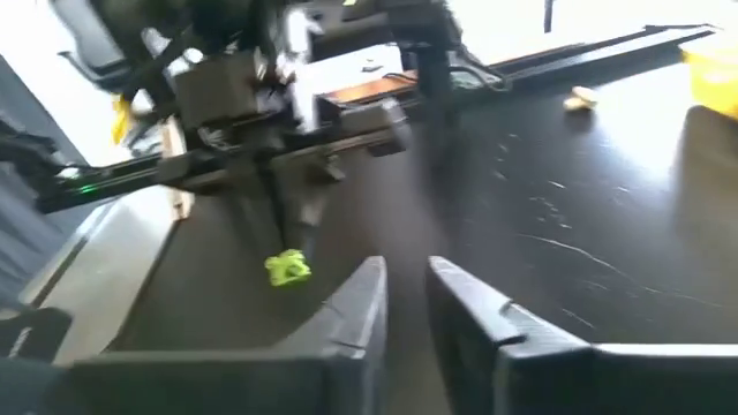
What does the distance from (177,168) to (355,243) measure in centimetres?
17.1

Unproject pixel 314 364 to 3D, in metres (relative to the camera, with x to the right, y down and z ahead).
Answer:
(-0.006, 0.015, 0.035)

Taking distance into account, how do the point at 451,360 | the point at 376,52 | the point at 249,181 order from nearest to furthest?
the point at 451,360 → the point at 249,181 → the point at 376,52

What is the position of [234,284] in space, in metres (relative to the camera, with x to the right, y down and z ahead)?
(-0.139, 0.075, 0.366)

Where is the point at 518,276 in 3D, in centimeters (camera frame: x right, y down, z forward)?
(11.3, 5.5, 29.8)

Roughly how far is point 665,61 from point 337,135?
0.505m

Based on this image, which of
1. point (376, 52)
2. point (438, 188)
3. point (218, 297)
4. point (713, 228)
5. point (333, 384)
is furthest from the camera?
point (376, 52)

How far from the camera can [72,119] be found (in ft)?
7.664

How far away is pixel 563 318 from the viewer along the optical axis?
0.262 m

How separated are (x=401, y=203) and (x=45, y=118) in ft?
8.772

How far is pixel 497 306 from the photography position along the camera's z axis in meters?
0.073

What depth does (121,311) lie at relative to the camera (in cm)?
37.2

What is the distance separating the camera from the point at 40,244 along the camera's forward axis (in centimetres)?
191.4

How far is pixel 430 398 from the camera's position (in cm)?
24.3

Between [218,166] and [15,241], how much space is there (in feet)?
7.380

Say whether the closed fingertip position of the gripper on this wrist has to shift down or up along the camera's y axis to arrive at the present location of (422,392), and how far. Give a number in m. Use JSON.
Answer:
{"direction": "down", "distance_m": 0.104}

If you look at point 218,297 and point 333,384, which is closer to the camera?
point 333,384

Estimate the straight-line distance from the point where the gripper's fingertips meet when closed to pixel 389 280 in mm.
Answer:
221

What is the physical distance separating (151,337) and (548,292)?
0.344 m

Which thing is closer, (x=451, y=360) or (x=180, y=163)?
(x=451, y=360)

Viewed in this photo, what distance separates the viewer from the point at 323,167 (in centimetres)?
26.3

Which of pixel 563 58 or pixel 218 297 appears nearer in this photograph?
pixel 218 297

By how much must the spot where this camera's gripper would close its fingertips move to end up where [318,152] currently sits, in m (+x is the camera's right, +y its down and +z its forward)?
(-0.051, -0.057, 0.153)

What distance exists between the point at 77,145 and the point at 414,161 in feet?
8.940

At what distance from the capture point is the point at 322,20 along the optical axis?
0.828 metres

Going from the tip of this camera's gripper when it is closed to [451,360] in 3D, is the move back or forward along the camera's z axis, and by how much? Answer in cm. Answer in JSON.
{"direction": "back", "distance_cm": 2.7}

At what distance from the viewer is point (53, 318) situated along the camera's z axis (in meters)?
0.386
